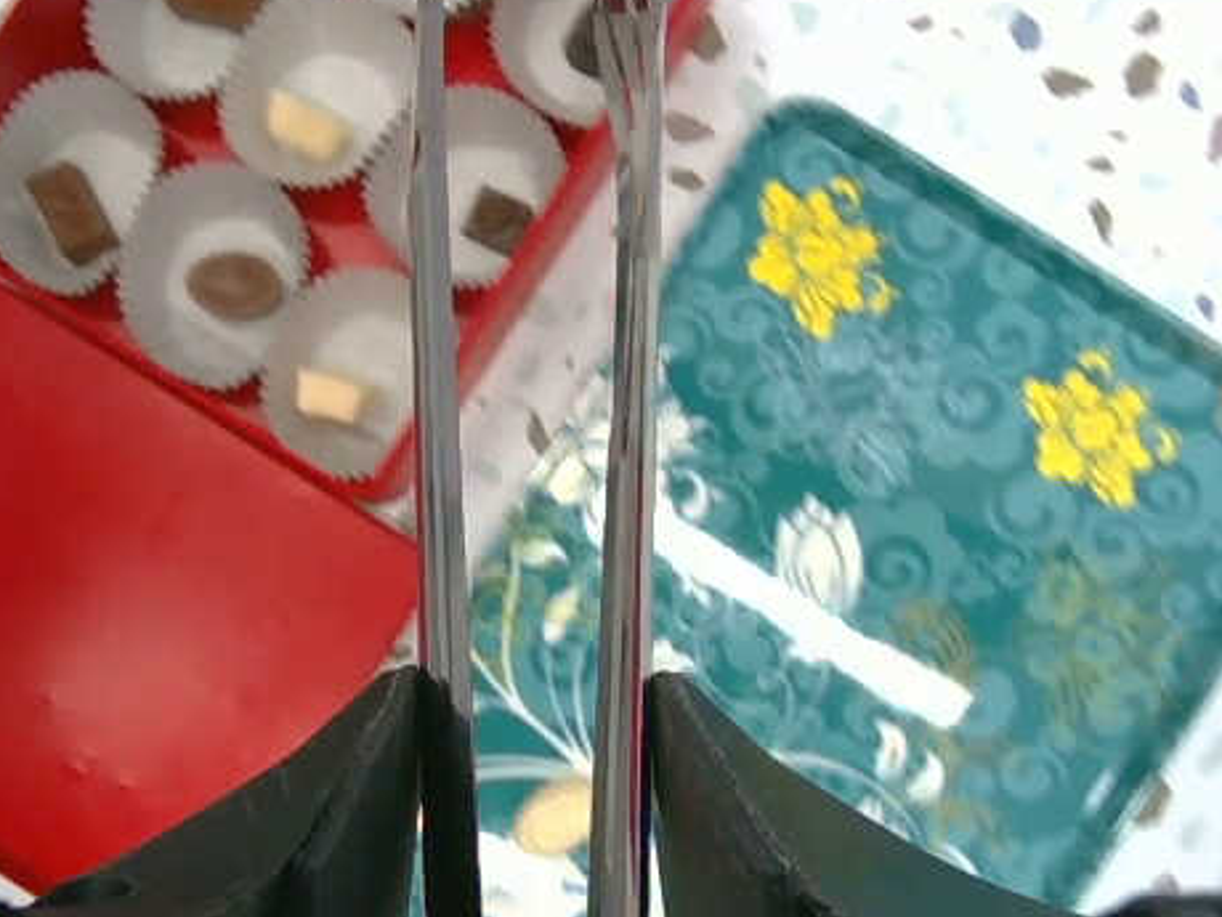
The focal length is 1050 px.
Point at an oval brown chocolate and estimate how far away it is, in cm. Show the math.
Pixel: (237, 288)
Endpoints: (187, 287), (282, 287)
Apparent size = 282 - 187 = 95 px
Actual size ~ 3.6 cm
Distance = focal length * actual size / apparent size = 1050 * 3.6 / 95 = 39.8 cm
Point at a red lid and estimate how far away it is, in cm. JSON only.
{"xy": [19, 588], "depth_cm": 41.9}
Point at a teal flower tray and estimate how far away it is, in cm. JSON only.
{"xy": [986, 514], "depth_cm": 41.1}
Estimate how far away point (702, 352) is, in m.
0.413
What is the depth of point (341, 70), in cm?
41.4
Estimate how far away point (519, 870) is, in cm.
41.3
